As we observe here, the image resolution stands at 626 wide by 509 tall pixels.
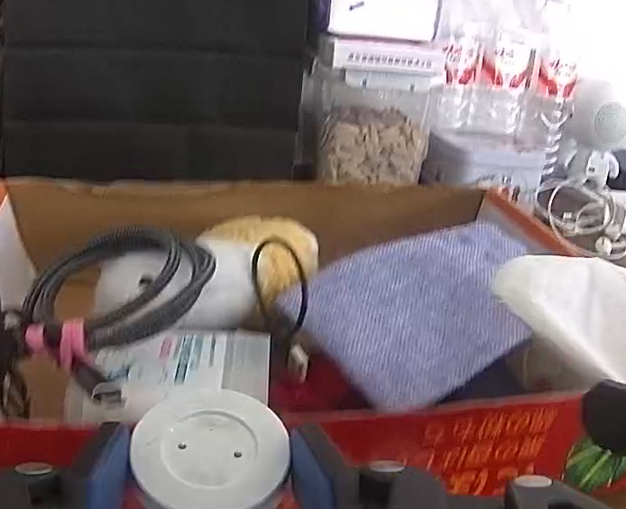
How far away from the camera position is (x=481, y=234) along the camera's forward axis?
376 millimetres

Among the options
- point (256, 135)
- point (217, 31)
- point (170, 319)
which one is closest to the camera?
point (170, 319)

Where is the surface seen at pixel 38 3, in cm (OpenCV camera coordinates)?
(-22.1, -21.1, 49.7)

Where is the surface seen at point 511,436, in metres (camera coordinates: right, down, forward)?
(0.079, 0.069, 0.248)

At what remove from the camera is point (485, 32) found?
660 millimetres

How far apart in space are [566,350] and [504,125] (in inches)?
21.24

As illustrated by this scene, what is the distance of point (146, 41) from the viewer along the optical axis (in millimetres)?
529

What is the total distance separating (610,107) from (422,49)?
284 millimetres

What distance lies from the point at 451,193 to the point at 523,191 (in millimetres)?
204

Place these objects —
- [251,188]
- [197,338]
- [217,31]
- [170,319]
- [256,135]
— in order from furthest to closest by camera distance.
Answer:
[256,135] → [217,31] → [251,188] → [197,338] → [170,319]

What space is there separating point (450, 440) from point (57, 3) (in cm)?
46.1

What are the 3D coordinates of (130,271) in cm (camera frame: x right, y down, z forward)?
(-8.8, 0.8, 31.8)

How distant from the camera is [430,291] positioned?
323mm

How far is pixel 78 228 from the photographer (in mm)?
401

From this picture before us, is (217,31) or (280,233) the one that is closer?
(280,233)

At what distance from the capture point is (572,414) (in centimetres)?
25.3

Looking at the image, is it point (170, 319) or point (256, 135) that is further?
point (256, 135)

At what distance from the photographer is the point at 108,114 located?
1.794 feet

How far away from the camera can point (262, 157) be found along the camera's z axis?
1.913ft

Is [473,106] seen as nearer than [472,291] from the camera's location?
No

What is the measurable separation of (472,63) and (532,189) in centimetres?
14.0

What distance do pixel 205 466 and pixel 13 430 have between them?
10.0cm

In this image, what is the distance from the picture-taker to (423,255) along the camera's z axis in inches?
13.43
